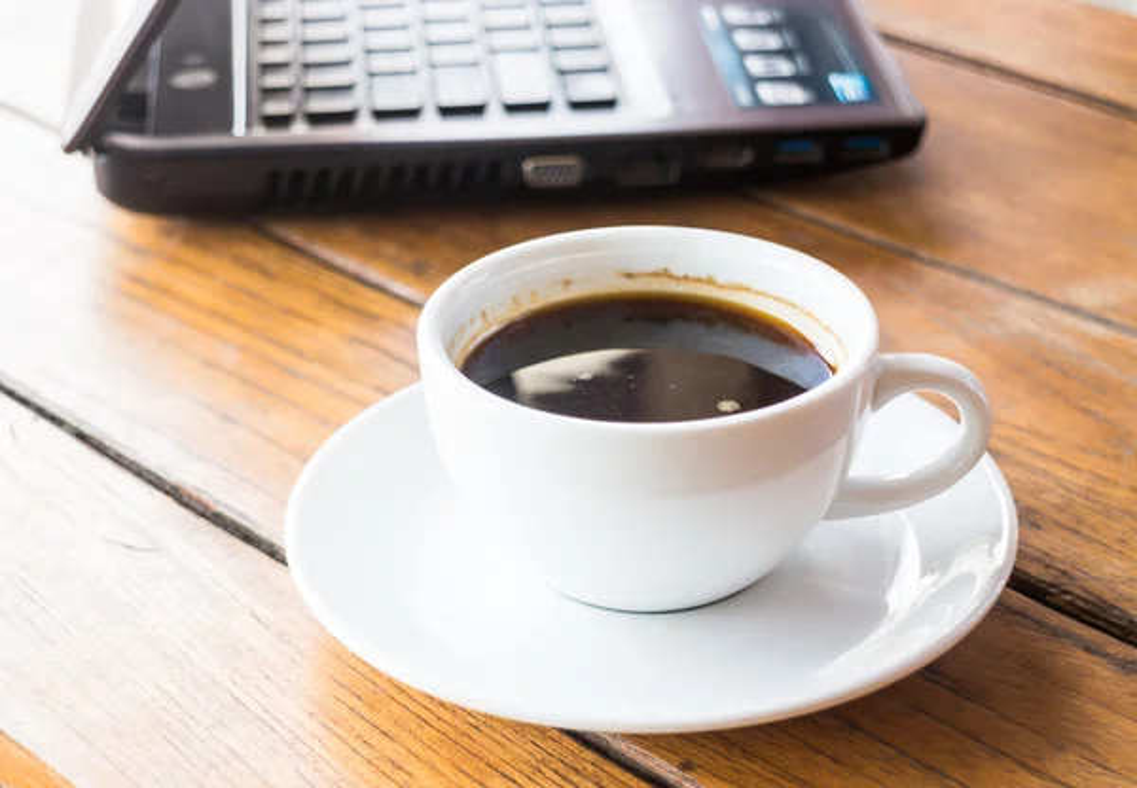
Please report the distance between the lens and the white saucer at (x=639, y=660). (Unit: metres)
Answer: Depth: 0.429 m.
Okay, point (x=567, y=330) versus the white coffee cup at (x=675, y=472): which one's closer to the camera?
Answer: The white coffee cup at (x=675, y=472) is nearer the lens.
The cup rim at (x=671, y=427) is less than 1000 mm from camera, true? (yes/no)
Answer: yes
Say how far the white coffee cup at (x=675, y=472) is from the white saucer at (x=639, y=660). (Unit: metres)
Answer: Estimated: 0.042 m.
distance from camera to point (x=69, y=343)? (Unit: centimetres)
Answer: The depth is 55.0 cm.
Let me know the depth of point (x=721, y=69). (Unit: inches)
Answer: I'd estimate 25.1 in.
